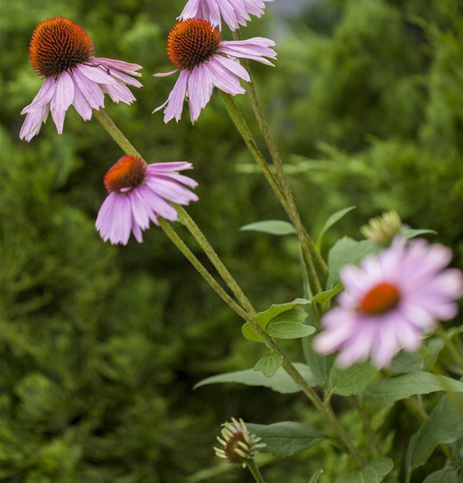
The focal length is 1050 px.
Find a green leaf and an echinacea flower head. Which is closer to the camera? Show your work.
Green leaf: pixel (262, 380), depth ≈ 68.9 cm
Echinacea flower head: pixel (72, 76), depth ≈ 57.4 cm
Depths: 57.4 < 68.9
Closer: echinacea flower head
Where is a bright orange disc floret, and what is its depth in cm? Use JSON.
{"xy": [59, 46], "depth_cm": 57.6}
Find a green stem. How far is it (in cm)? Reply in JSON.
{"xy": [229, 300], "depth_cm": 54.5}
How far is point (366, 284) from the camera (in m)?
0.404
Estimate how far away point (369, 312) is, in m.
0.400
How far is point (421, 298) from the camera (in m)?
0.391
